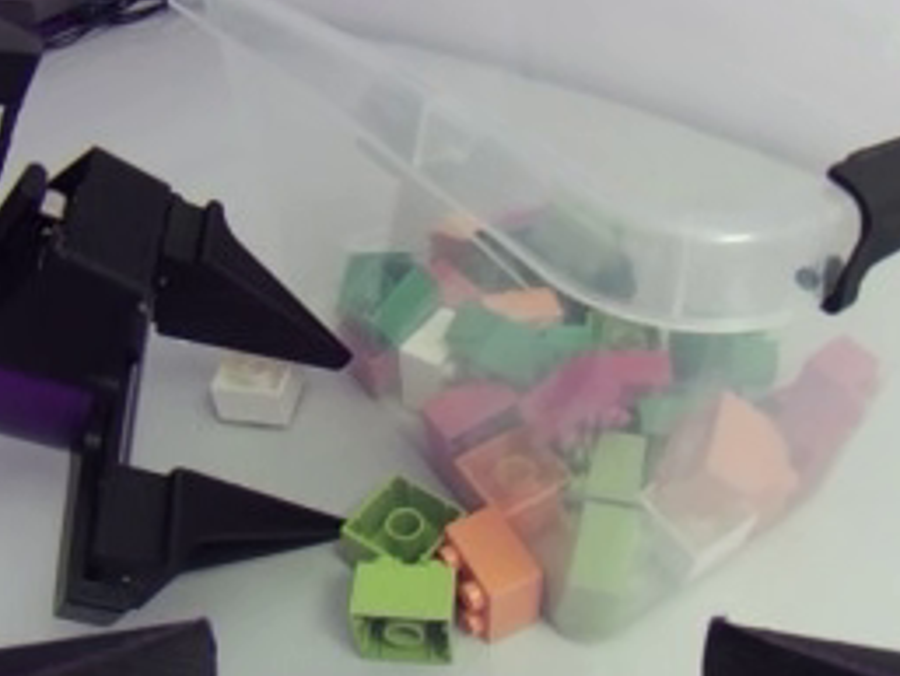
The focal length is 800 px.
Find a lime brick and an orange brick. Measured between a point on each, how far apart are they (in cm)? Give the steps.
Lime brick: at (404, 607), depth ≈ 24.0 cm
Orange brick: at (495, 569), depth ≈ 25.3 cm
Difference across the image ≈ 3.0 cm
Depth difference = 25.3 - 24.0 = 1.3 cm
Total distance = sqrt(difference across the image^2 + depth difference^2) = sqrt(3.0^2 + 1.3^2) = 3.3 cm
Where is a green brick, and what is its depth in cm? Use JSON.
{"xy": [404, 523], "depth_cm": 27.5}
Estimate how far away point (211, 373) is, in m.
0.358
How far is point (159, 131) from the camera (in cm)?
55.4
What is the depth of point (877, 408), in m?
0.340
